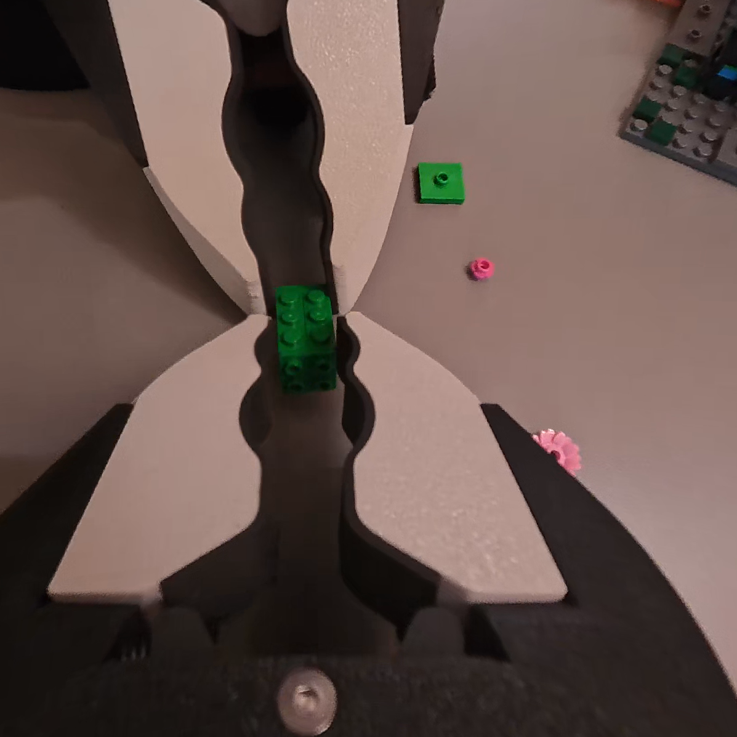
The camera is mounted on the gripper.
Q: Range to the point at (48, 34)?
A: 166 millimeters.
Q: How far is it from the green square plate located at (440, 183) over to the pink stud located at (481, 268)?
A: Roughly 37 millimeters.
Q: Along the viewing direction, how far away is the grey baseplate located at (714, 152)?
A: It's roughly 201 millimeters from the lens.
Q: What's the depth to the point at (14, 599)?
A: About 58 millimeters from the camera.
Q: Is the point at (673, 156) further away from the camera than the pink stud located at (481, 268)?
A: Yes
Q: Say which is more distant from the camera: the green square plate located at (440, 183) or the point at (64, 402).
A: The farther one is the green square plate located at (440, 183).
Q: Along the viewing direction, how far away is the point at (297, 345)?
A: Approximately 136 millimeters.
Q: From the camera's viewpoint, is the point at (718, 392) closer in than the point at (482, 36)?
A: Yes
